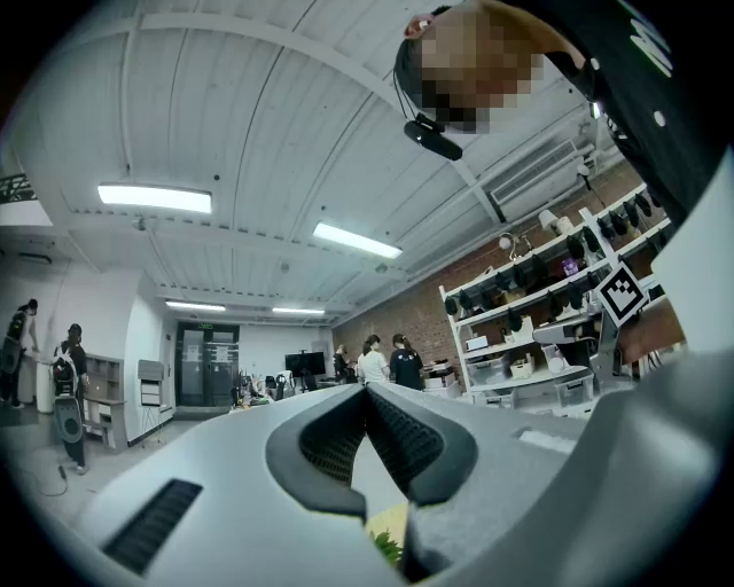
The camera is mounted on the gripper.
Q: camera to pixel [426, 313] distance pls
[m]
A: ~3.30 m
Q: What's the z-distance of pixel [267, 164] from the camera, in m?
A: ~1.27 m
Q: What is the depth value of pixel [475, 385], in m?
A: ~1.84 m
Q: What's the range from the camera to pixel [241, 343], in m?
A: ~4.25 m
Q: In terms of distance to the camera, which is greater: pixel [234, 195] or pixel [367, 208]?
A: Pixel [367, 208]
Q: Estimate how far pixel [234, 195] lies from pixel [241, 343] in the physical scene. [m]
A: ~4.30 m
